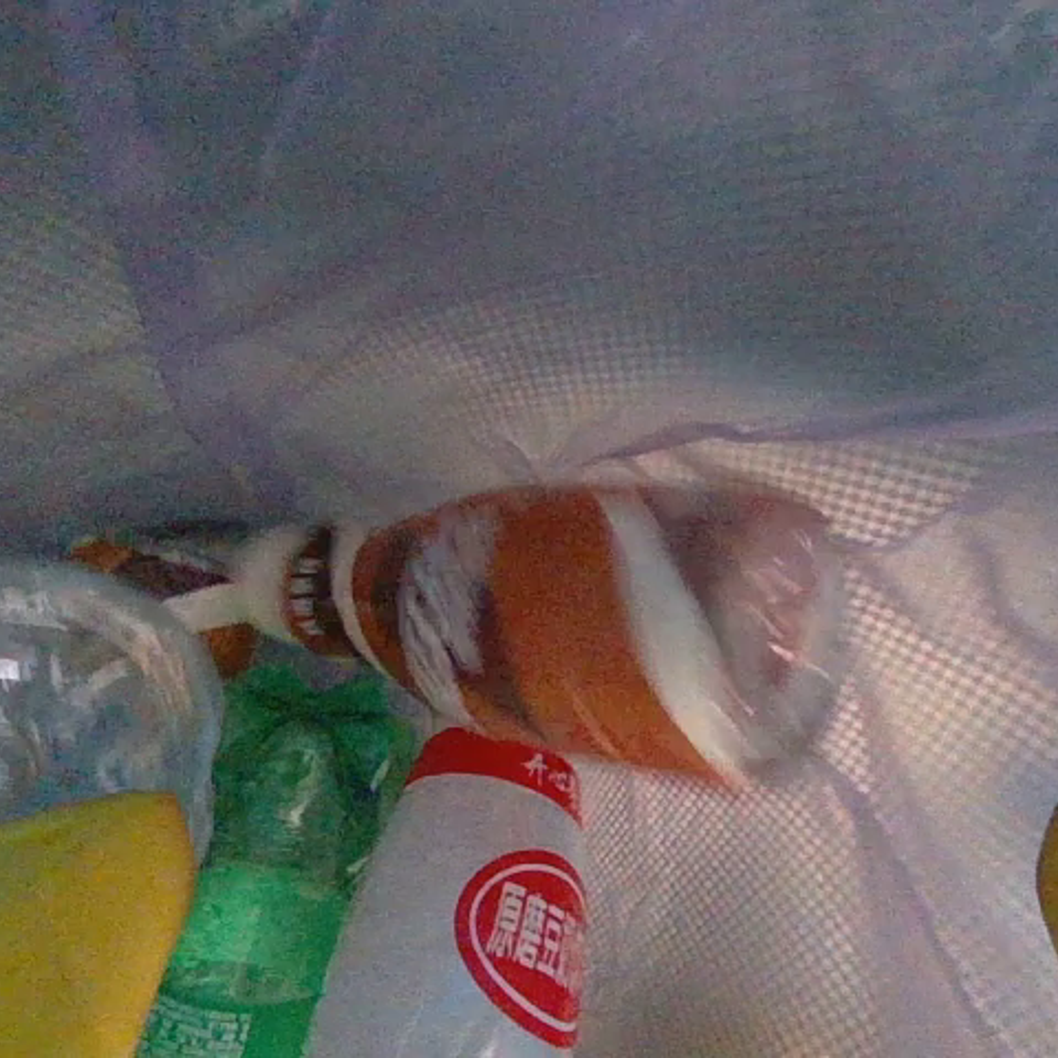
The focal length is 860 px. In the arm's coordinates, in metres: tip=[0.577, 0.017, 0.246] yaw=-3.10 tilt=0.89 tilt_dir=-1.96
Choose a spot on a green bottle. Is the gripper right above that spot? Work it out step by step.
Green bottle: at (314, 761)
Where the gripper would land: (350, 817)
Gap right in the image ≈ -0.010 m
Gap up in the image ≈ 0.013 m
Image right, in the arm's axes = (cos(yaw), sin(yaw)) = (cos(-3.10), sin(-3.10)) = (-0.999, -0.042)
Image up, in the arm's axes = (-sin(yaw), cos(yaw)) = (0.042, -0.999)
Move = gap right · image right + gap up · image up = -0.010 · (-0.999, -0.042) + 0.013 · (0.042, -0.999) = (0.011, -0.013) m
Target = tip + move = (0.577, 0.017) + (0.011, -0.013) = (0.588, 0.004) m
Length of the move = √(0.011² + (-0.013)²) = 0.017 m
Lined up (within 0.02 m)? 0.017 < 0.02, so yes
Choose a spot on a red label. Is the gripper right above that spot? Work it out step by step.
Red label: at (519, 924)
Where the gripper would land: (350, 817)
Gap right in the image ≈ 0.025 m
Gap up in the image ≈ -0.020 m
Image right, in the arm's axes = (cos(yaw), sin(yaw)) = (cos(-3.10), sin(-3.10)) = (-0.999, -0.042)
Image up, in the arm's axes = (-sin(yaw), cos(yaw)) = (0.042, -0.999)
Move = gap right · image right + gap up · image up = 0.025 · (-0.999, -0.042) + (-0.020) · (0.042, -0.999) = (-0.026, 0.019) m
Target = tip + move = (0.577, 0.017) + (-0.026, 0.019) = (0.551, 0.036) m
Length of the move = √((-0.026)² + 0.019²) = 0.032 m
Lined up (within 0.02 m)? 0.032 ≥ 0.02, so no
